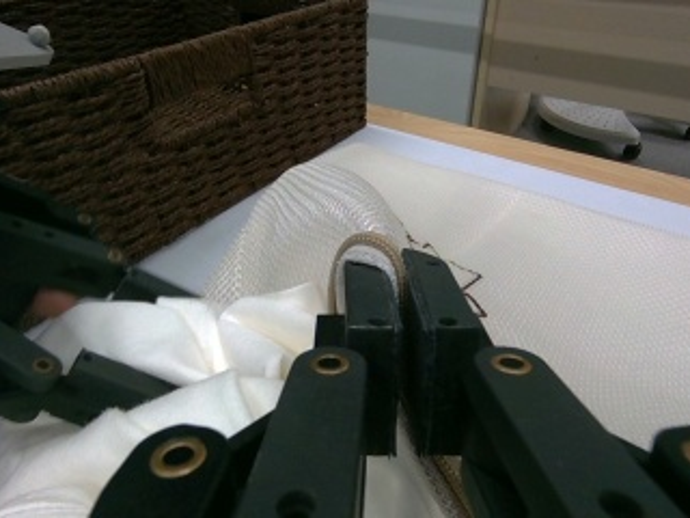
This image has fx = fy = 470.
the spot at column 231, row 83 camera distance ... 12.9 inches
the spot at column 606, row 121 camera distance ... 63.4 inches
the spot at column 600, row 391 camera distance ... 8.4 inches
the spot at column 576, row 22 camera distance ... 45.8 inches
the spot at column 384, row 171 camera distance ... 15.1 inches
the spot at column 553, row 67 camera distance ... 49.2 inches
